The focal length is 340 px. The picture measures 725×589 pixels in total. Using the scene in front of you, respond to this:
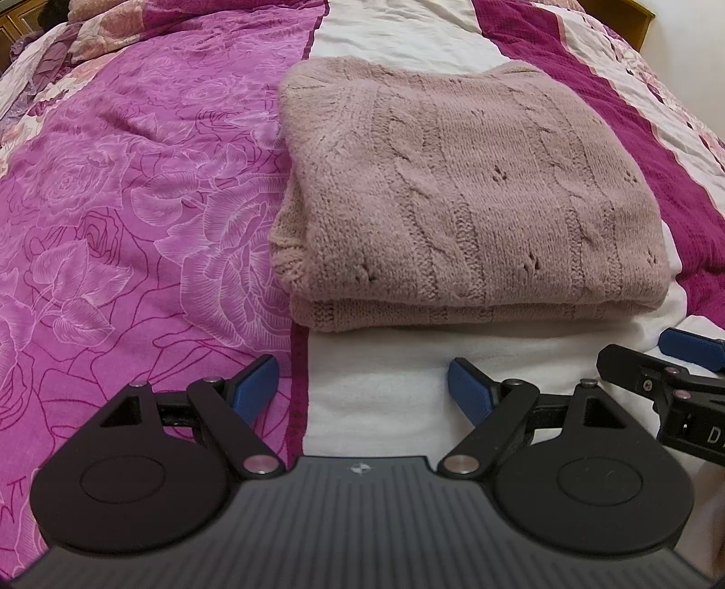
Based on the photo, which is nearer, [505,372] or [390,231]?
[390,231]

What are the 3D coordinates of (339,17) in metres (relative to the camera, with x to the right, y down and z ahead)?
(-0.038, -0.436, 0.426)

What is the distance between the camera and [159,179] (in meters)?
0.20

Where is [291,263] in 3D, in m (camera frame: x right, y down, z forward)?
(-0.028, -0.008, 0.129)

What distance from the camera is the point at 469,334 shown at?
0.16 meters

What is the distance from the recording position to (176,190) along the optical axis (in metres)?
0.19

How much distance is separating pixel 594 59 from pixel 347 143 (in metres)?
0.66

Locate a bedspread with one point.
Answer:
[135, 217]

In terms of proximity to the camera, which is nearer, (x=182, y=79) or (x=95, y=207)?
(x=95, y=207)

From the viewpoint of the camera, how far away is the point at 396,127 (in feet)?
0.49

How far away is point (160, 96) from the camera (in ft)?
0.91

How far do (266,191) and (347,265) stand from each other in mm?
104

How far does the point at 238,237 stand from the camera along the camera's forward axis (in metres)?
0.18

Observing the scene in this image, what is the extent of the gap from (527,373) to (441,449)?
5.7 centimetres

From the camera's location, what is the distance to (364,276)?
122 millimetres

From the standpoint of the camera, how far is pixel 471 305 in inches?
5.38

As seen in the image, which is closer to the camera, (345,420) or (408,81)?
(345,420)

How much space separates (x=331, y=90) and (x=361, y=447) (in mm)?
177
